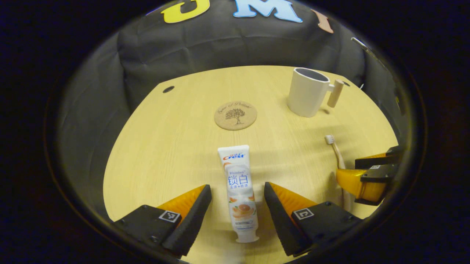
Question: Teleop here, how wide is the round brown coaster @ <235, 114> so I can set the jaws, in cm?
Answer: Roughly 9.1 cm.

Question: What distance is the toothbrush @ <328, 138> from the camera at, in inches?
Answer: Roughly 7.0 in.

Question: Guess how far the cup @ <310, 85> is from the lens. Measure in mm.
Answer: Roughly 164 mm.

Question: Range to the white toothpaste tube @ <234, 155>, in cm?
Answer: Roughly 17.2 cm.

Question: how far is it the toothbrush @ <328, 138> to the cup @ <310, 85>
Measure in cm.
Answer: Roughly 12.1 cm.

